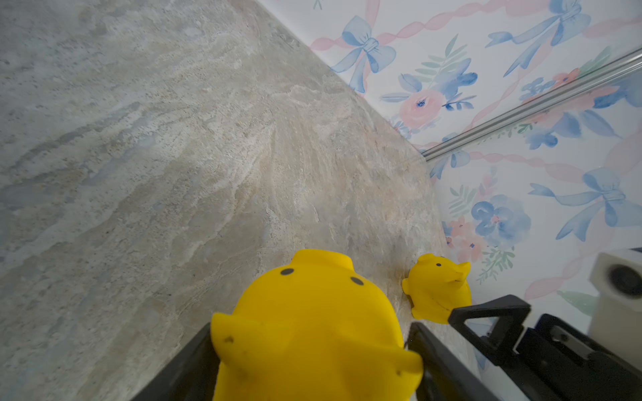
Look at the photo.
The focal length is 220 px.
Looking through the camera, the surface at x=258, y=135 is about 285 millimeters away.
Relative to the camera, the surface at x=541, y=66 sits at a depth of 546 millimeters.
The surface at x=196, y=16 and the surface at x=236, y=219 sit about 237 millimeters from each other.
